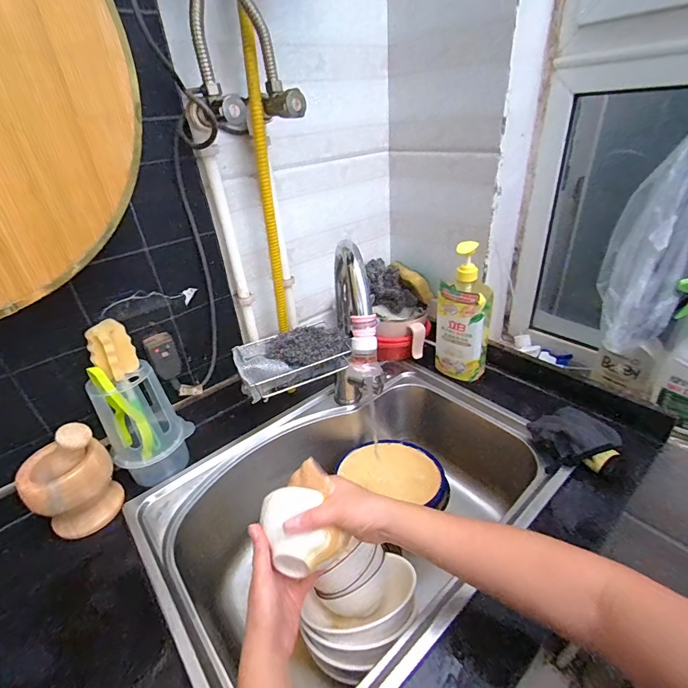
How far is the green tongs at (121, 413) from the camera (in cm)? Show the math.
Opposite edges: (96, 366), (145, 459)
Physical size ≈ 15.3 cm
Size in pixels = √((145 − 96)² + (459 − 366)²) = 105 px
Focal length ≈ 390 px
Distance = focal length × physical size ÷ size in pixels = 390 × 15.3 ÷ 105 = 56.8 cm
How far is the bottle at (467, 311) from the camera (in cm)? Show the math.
Opposite edges: (471, 240), (455, 380)
Physical size ≈ 26.2 cm
Size in pixels = √((471 − 455)² + (380 − 240)²) = 141 px
Distance = focal length × physical size ÷ size in pixels = 390 × 26.2 ÷ 141 = 72.5 cm
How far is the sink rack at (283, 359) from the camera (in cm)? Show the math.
Opposite edges: (239, 376), (351, 341)
Physical size ≈ 19.1 cm
Size in pixels = √((351 − 239)² + (376 − 341)²) = 117 px
Distance = focal length × physical size ÷ size in pixels = 390 × 19.1 ÷ 117 = 63.7 cm
